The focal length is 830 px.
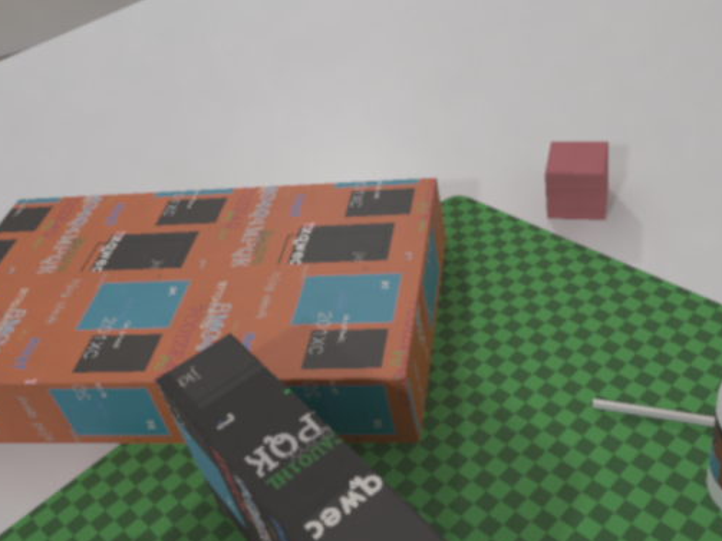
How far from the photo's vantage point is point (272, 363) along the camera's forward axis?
1.500 feet

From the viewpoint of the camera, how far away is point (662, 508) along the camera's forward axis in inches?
15.99

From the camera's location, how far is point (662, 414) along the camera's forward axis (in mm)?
443

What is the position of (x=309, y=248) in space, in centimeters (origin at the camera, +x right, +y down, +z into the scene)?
(-3.2, -1.4, 52.9)

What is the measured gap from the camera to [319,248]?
0.53 m

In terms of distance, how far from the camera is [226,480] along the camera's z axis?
379 mm

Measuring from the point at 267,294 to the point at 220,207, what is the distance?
0.11 m

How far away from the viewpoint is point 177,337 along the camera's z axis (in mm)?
488

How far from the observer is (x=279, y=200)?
1.892 ft

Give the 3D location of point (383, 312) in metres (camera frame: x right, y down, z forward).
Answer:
(0.013, 0.023, 0.472)

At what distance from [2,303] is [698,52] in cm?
61.1

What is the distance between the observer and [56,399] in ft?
1.60

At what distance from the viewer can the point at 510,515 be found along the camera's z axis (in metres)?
0.42

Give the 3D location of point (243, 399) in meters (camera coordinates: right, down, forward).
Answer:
(-0.052, 0.057, 0.376)
